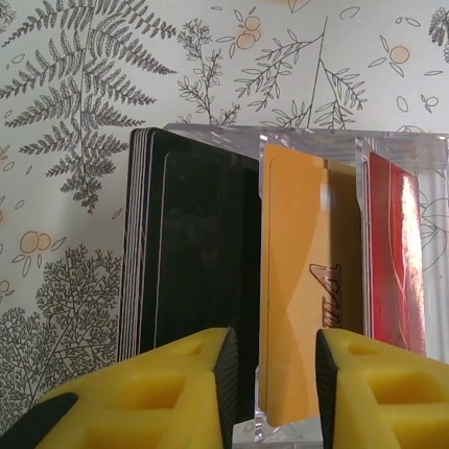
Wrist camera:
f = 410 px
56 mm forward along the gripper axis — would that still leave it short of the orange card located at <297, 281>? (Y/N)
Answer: N
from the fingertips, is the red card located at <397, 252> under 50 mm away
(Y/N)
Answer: N
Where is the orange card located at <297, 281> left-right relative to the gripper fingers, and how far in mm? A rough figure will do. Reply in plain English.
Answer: I'd say 8 mm to the right.
